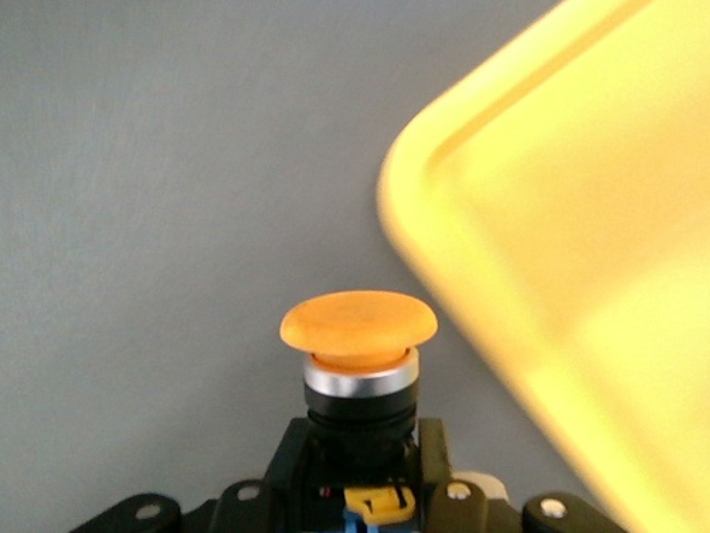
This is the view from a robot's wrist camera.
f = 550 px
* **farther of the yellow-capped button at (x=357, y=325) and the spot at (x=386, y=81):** The spot at (x=386, y=81).
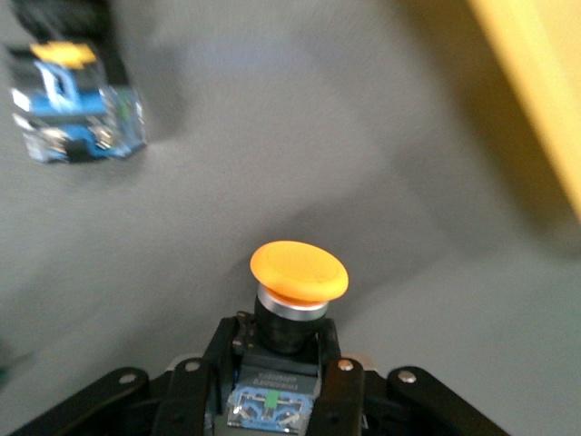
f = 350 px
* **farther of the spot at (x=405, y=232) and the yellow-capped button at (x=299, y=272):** The spot at (x=405, y=232).
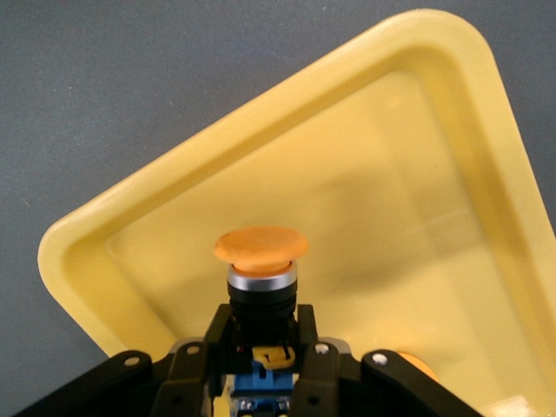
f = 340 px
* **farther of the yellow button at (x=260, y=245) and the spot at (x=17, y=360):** The spot at (x=17, y=360).
